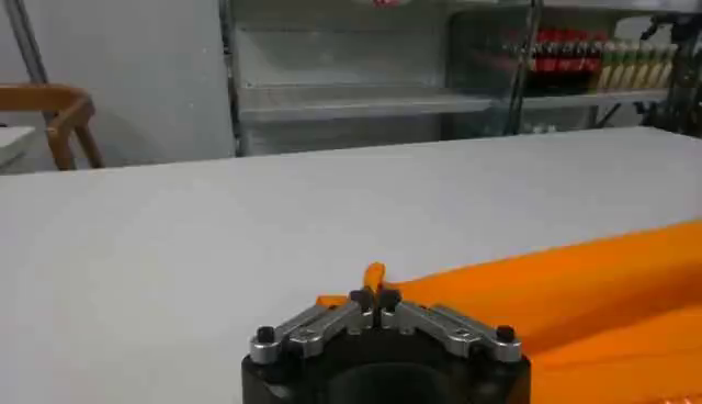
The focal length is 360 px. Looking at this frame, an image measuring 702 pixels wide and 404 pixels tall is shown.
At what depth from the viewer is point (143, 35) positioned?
140.7 cm

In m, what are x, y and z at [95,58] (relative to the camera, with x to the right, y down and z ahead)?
(-1.004, -0.579, 1.405)

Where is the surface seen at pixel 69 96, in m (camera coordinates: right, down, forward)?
(-0.980, -0.383, 1.244)

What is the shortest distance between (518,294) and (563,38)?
1517 mm

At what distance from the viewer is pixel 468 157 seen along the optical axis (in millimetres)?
566

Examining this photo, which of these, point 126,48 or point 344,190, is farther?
point 126,48

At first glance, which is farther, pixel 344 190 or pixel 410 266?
pixel 344 190

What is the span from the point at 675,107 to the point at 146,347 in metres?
2.321

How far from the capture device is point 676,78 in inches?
66.68

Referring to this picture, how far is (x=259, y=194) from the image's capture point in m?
0.430

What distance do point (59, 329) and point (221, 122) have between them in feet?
4.879

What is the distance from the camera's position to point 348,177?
1.594 ft

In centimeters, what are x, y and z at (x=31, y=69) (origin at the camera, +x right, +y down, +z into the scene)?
(-122.0, -52.0, 136.8)

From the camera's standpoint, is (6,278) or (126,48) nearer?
(6,278)

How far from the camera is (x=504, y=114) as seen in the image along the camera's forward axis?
4.353 ft

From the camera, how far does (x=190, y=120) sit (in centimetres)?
157.9

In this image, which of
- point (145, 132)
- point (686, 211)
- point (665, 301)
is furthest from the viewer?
point (145, 132)

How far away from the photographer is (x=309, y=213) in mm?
391

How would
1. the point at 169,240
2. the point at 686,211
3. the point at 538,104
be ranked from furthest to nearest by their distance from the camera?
the point at 538,104 > the point at 686,211 > the point at 169,240

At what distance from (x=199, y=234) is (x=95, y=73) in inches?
58.83

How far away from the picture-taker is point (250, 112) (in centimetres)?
111.8

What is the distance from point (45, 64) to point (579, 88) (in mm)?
2132

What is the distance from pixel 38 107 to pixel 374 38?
1.260 meters
